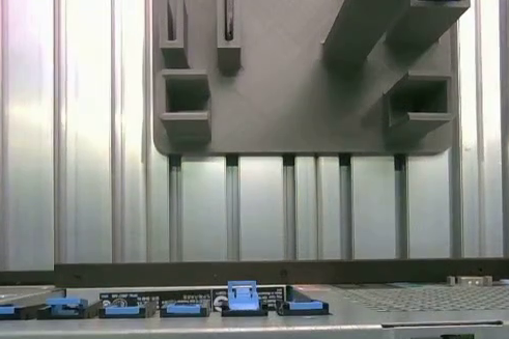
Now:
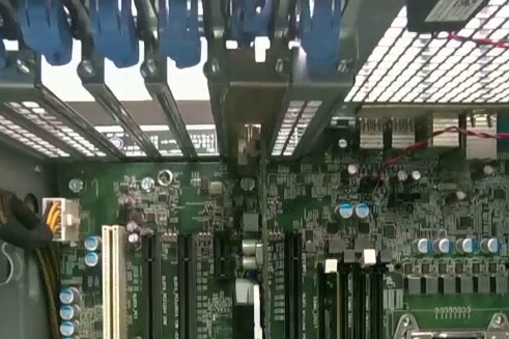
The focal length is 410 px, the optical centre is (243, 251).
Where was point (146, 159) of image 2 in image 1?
hidden
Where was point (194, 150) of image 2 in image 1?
hidden
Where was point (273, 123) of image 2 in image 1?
out of view
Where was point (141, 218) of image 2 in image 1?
out of view
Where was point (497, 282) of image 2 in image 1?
out of view
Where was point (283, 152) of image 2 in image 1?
hidden
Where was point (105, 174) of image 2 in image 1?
hidden
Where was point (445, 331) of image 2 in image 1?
out of view
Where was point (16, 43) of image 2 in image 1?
out of view
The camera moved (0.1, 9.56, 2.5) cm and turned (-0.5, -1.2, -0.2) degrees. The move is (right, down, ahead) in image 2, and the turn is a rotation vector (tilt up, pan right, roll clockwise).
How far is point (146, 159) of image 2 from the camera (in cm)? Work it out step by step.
Match in image 1: hidden, so can't triangulate
Depth by eye ≈ 23.6 cm
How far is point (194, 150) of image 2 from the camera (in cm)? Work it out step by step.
Match in image 1: hidden, so can't triangulate
Depth by eye ≈ 22.0 cm
